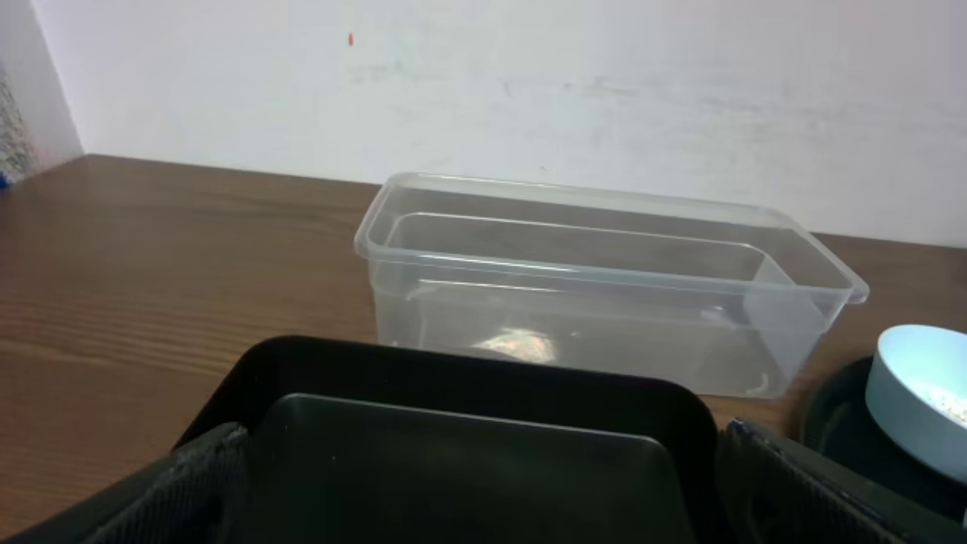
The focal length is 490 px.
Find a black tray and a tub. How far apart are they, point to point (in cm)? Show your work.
Black tray: pixel (452, 452), depth ~ 28.4 cm
Tub: pixel (606, 287), depth ~ 29.3 cm
Gap across the image ~ 13.2 cm
Depth gap = 29.3 - 28.4 = 0.9 cm
Distance = sqrt(gap across the image**2 + depth gap**2) = sqrt(13.2**2 + 0.9**2) = 13.2 cm
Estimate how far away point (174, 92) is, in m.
0.581
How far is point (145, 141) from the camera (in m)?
0.615
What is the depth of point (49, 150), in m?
0.586
